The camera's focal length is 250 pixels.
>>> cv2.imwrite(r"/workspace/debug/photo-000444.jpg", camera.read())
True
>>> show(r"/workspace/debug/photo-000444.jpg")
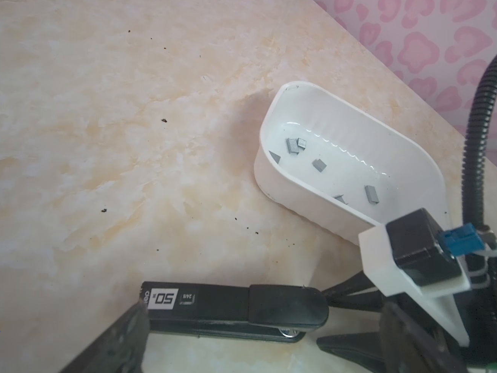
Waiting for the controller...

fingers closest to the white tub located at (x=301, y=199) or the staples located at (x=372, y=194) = The white tub
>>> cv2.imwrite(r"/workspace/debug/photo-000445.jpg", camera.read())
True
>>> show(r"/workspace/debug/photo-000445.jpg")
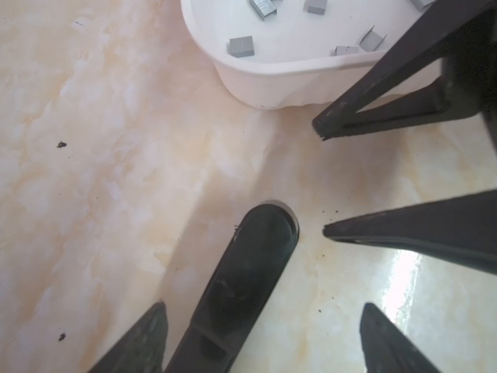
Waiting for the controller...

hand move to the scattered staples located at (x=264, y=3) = Right 0.5 centimetres, up 10.9 centimetres, forward 18.4 centimetres
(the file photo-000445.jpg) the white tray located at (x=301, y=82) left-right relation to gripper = Right
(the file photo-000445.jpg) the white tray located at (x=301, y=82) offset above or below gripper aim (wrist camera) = Up 6.4 centimetres
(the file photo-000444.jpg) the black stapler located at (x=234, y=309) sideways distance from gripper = Left 1.9 centimetres
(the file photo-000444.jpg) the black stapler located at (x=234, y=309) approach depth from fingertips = 6.5 centimetres
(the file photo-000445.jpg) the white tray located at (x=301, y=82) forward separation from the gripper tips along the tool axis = 9.3 centimetres
